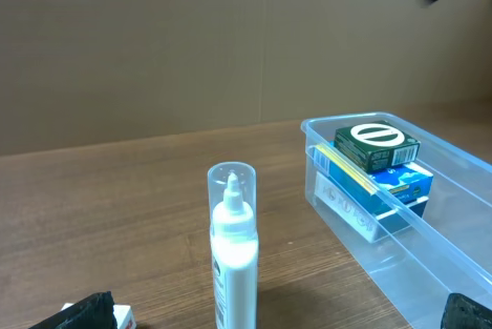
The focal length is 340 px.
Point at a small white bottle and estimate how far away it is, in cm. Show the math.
Pixel: (232, 177)
Edge pixels: (211, 256), (258, 255)
Size in pixels = sqrt((258 - 211)**2 + (256 - 255)**2) = 47 px
Physical size ~ 2.9 cm
Depth = focal length * physical size / size in pixels = 340 * 2.9 / 47 = 21.0 cm
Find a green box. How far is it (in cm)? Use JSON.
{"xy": [379, 147], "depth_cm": 33.8}
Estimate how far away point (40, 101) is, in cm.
48.5
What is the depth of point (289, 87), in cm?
63.3
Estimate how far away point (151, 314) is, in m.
0.281
